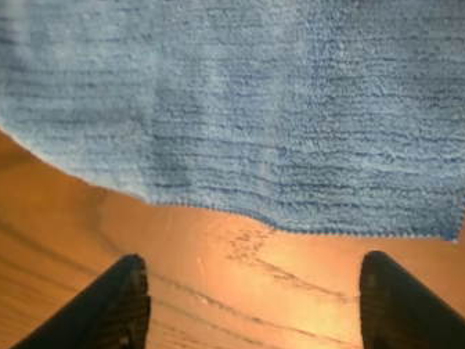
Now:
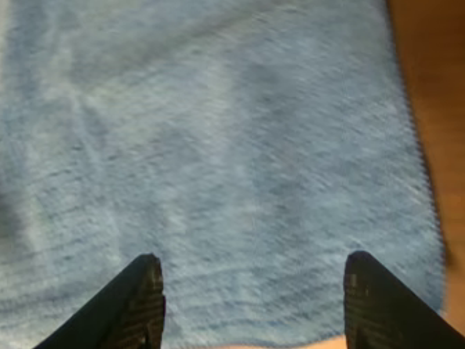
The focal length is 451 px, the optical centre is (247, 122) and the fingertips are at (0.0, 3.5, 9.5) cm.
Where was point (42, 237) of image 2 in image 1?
[71, 58]
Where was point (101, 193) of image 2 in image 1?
[149, 31]
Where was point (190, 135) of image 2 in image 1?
out of view
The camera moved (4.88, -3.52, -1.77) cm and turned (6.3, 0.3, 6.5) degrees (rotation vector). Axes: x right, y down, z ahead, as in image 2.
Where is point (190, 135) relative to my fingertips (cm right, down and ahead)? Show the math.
Same point in image 1: out of view, so can't triangulate
Estimated depth ≈ 20.9 cm
Right of the camera = (x - centre x) · depth / focal length = (190 - 247) · 20.9 / 451 = -2.6 cm
Down from the camera = (y - centre y) · depth / focal length = (135 - 122) · 20.9 / 451 = 0.6 cm
Offset = (right, down, depth) - fingertips = (-2.6, 0.6, 20.9) - (0.0, 3.5, 9.5) = (-2.6, -2.9, 11.4) cm
Is that point where the fingertips would close? no
